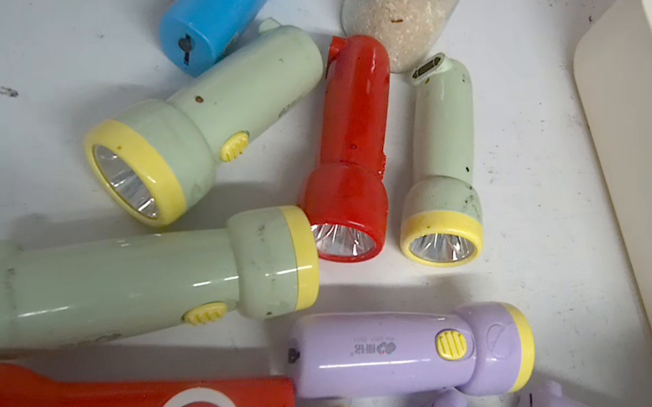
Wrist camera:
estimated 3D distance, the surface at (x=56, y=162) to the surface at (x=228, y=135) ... 76 mm
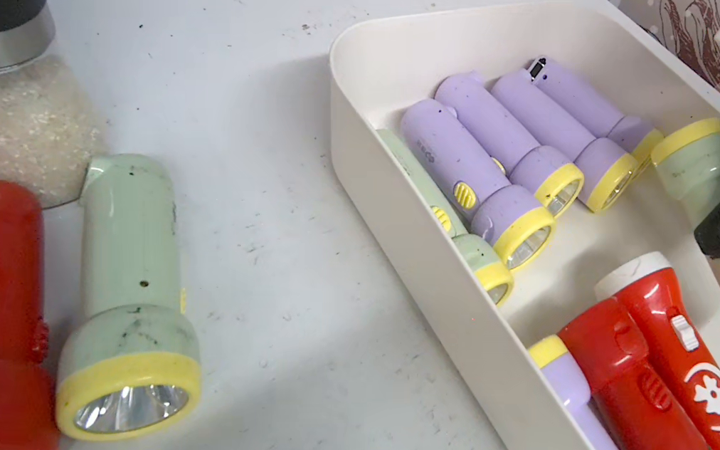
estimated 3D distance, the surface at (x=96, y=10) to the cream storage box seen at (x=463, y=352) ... 339 mm
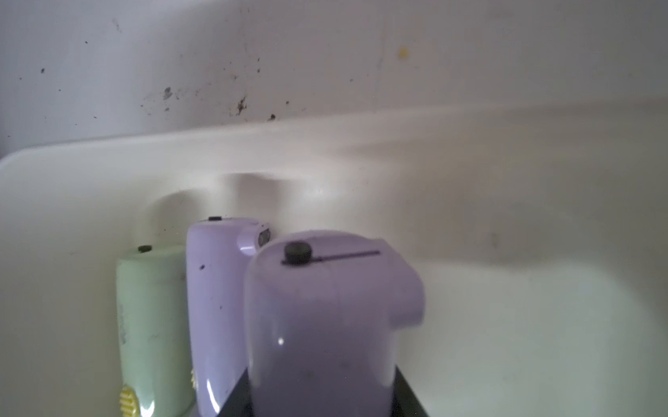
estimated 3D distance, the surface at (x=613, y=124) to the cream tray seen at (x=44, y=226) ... 235 mm
